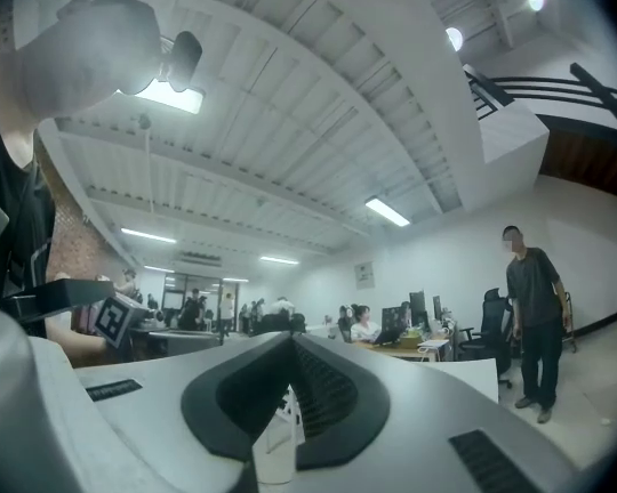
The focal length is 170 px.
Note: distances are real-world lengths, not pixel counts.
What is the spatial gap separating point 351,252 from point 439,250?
92.36 inches

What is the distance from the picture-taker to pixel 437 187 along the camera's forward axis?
9.805 feet

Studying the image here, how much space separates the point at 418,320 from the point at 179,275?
19.513 ft

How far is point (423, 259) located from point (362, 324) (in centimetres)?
225.5

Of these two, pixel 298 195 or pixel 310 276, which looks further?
pixel 310 276

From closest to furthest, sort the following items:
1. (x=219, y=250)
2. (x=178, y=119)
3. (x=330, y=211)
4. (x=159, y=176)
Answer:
(x=178, y=119) → (x=159, y=176) → (x=330, y=211) → (x=219, y=250)

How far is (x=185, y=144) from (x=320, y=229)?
3500 millimetres

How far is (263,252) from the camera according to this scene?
18.359ft

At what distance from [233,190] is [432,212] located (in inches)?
172.43

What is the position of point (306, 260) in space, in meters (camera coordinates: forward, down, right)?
(6.179, 0.512, -0.058)

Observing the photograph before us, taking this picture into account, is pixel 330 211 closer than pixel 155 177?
No

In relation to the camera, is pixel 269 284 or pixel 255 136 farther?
pixel 269 284

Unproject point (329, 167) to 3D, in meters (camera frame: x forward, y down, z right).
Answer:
(2.496, -1.197, 0.331)

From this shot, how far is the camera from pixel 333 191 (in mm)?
3059

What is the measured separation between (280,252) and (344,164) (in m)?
3.850

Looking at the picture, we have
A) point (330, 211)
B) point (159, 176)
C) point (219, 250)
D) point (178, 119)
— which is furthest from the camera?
point (219, 250)

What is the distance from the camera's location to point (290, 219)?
12.931 ft

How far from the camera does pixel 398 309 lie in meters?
1.862

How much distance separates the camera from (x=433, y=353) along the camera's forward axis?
133.4 cm

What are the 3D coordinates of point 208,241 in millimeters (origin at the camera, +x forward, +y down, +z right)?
(4709, -153, -2980)

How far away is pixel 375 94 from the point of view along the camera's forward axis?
4.801 feet

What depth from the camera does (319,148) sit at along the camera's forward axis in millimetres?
2169

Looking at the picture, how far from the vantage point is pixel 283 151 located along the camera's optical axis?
85.12 inches
